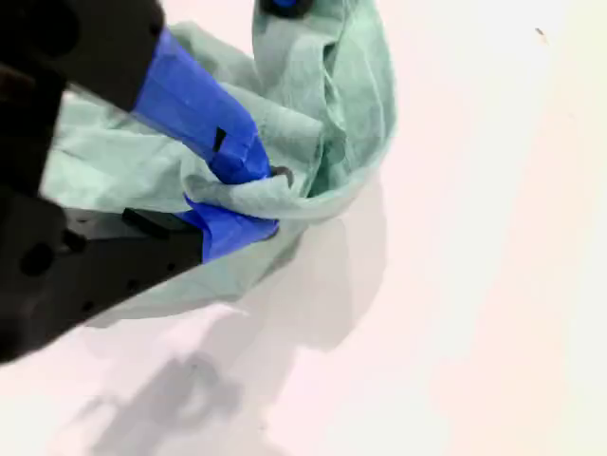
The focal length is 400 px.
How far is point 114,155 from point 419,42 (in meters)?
0.178

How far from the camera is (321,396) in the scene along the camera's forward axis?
0.179m

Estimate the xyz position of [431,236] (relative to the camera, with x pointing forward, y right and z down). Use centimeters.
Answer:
(18.9, 4.9, 0.8)

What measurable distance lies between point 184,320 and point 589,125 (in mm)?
217

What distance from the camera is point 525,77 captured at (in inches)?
7.99

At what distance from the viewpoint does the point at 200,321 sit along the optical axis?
207 mm

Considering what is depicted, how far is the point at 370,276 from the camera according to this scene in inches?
7.49

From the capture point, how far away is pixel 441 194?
19.5 centimetres

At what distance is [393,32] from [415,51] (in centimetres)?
2.1

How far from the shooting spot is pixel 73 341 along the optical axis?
0.224 metres

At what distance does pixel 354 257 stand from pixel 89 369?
15.1cm

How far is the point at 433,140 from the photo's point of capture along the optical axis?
0.205 metres

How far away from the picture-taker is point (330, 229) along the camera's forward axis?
0.668ft

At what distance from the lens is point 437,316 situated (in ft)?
0.580

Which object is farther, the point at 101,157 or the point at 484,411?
the point at 101,157

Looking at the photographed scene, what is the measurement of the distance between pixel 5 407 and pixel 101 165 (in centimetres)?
15.0

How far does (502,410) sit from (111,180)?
0.705 ft

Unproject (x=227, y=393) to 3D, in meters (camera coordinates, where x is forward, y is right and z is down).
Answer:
(0.191, -0.045, 0.088)

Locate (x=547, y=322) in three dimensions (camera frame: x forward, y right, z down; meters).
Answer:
(0.165, 0.088, 0.045)
